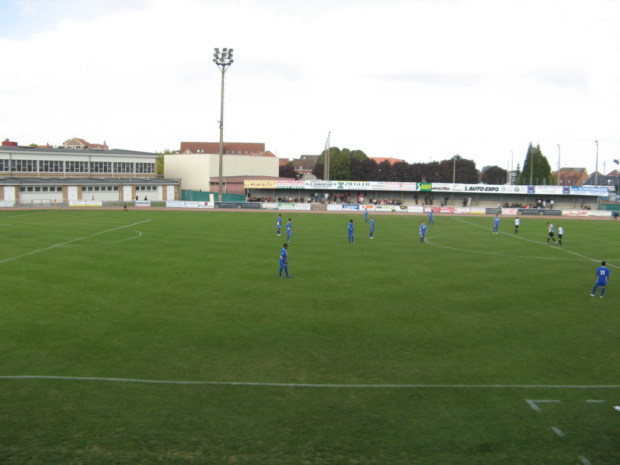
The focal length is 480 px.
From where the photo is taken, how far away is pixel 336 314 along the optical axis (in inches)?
661

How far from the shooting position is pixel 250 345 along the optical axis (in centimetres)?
1377

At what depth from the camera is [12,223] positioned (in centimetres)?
4462

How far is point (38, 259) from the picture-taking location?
85.9 ft

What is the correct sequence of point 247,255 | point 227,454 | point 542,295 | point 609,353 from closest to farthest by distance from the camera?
point 227,454 → point 609,353 → point 542,295 → point 247,255

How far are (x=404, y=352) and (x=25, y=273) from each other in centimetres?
1862

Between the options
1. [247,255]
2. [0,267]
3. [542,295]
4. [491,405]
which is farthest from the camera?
[247,255]

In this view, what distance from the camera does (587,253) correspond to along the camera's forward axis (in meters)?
31.4

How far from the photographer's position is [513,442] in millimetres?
8742

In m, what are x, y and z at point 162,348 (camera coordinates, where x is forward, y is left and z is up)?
(13.44, 4.14, -3.25)

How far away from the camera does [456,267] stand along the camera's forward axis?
2558cm

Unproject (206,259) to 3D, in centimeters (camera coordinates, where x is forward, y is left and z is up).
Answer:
(2702, 583, -152)

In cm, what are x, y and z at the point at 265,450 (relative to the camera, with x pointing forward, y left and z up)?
(835, 78, -380)

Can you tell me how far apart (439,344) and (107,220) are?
43.4 m

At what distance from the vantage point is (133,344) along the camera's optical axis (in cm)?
1371

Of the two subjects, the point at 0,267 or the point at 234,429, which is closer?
the point at 234,429

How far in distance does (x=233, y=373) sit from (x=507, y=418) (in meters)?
6.26

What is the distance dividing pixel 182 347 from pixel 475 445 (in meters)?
8.26

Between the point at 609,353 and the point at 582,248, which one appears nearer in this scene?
the point at 609,353

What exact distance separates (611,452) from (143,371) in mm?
10016

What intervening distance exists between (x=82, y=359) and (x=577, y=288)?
19837mm

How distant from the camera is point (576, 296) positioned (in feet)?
64.9

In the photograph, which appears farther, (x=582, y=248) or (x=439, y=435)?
(x=582, y=248)
